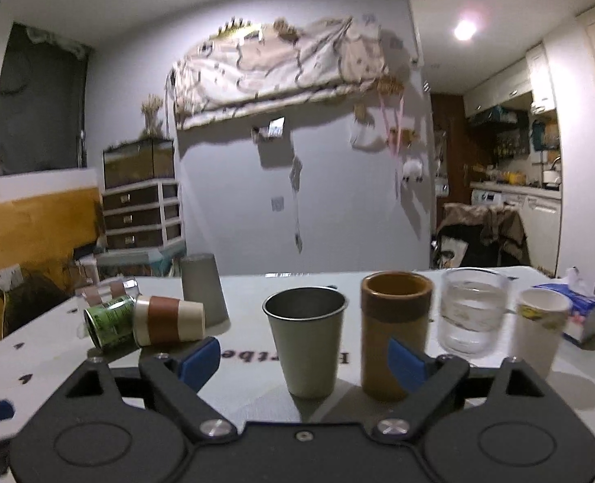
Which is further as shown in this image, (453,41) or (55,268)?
(453,41)

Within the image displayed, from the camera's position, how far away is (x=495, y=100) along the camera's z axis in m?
2.16

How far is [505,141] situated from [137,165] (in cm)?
339.1

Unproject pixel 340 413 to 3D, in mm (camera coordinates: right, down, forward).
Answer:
(42, 169, 264)

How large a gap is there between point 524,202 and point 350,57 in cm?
175.9

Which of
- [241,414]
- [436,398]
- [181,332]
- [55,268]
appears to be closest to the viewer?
[436,398]

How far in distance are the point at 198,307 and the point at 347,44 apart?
1.21 metres

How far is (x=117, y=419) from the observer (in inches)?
1.92

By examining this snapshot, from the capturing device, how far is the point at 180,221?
1.37m

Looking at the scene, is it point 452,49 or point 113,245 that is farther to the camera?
point 452,49

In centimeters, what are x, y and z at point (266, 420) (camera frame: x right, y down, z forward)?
(-3.2, 17.7, 26.3)

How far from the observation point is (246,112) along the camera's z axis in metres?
1.21

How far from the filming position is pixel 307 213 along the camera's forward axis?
1.30 meters

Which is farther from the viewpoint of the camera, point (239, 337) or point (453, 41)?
point (453, 41)

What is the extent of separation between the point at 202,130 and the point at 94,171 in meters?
0.72

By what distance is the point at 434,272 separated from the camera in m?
0.65

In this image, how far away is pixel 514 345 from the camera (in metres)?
0.24

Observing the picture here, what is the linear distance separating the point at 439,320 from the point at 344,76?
3.747 ft

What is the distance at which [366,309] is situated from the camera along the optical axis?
269 mm

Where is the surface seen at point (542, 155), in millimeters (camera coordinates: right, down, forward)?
(2083, -795, 1896)

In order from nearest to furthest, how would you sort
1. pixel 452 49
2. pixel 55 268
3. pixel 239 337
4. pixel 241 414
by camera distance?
1. pixel 241 414
2. pixel 239 337
3. pixel 55 268
4. pixel 452 49

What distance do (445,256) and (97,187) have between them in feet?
6.00

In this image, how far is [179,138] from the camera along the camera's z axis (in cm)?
130.9
